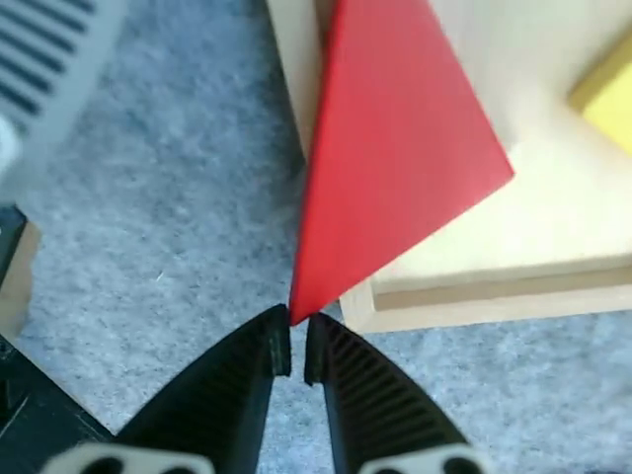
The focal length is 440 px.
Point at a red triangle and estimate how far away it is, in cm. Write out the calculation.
Position in the image: (395, 147)
Endpoints: (310, 155), (504, 183)
Size in the image = √((504 - 310)² + (183 - 155)²) = 196 px
Physical size ≈ 5.1 cm
Depth = focal length · physical size / size in the image = 440 · 5.1 / 196 = 11.4 cm
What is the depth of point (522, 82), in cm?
10.2
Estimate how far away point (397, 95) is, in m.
0.103
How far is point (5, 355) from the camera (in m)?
0.171
